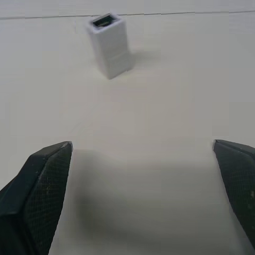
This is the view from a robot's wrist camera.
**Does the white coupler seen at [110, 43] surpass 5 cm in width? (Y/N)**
N

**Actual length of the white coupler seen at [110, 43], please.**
37 mm

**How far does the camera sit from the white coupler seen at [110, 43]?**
119 mm

